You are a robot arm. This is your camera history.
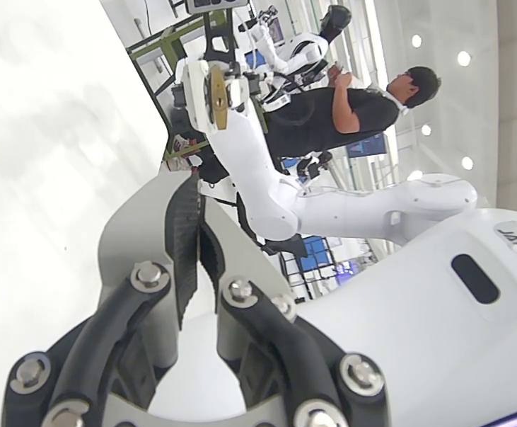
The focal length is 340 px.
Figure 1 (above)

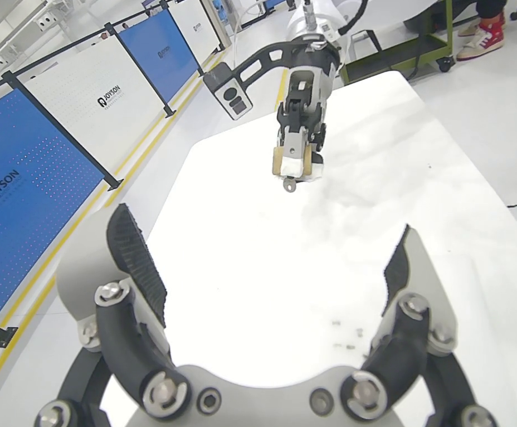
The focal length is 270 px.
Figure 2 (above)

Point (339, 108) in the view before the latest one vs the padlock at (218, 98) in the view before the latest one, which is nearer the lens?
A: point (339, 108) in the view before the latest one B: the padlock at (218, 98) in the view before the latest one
B
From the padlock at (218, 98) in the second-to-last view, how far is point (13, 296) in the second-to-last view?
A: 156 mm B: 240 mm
B
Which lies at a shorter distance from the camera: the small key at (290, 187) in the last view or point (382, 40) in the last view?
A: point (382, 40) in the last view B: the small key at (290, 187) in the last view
B
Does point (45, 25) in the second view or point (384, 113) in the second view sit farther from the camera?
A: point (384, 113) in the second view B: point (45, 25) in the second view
B
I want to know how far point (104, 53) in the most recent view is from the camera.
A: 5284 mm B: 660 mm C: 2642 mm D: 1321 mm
C
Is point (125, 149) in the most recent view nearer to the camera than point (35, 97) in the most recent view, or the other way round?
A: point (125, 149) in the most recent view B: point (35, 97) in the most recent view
B
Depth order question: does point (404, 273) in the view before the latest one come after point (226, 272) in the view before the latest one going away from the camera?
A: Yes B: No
A
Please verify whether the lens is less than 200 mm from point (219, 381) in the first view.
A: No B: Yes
A
